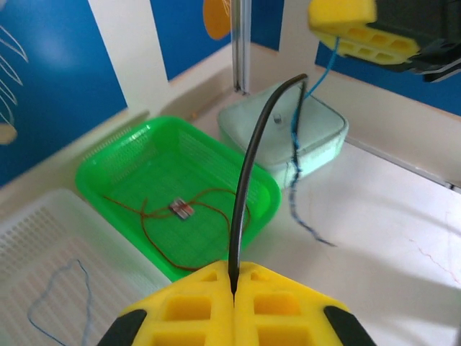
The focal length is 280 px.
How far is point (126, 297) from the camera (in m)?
0.498
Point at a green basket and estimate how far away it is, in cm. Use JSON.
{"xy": [163, 161], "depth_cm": 70.0}
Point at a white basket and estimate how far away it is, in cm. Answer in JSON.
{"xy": [58, 230], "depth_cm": 55.7}
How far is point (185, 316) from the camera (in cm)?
7.2
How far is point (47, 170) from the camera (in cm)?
56.1
